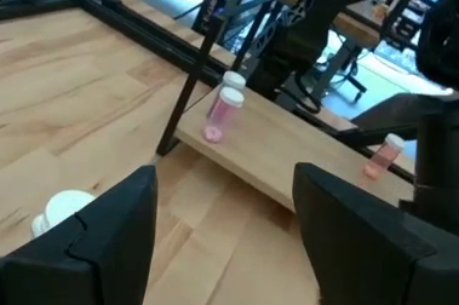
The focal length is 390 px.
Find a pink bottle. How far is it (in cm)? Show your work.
Pixel: (229, 102)
Opposite edges: (211, 142), (235, 89)
Size in pixels = √((235 − 211)² + (142 − 89)²) = 58 px
Physical size ≈ 6.7 cm
Depth = focal length × physical size / size in pixels = 390 × 6.7 / 58 = 45.1 cm
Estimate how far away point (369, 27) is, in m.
1.734
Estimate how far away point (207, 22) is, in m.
2.633
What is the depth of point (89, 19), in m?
0.688
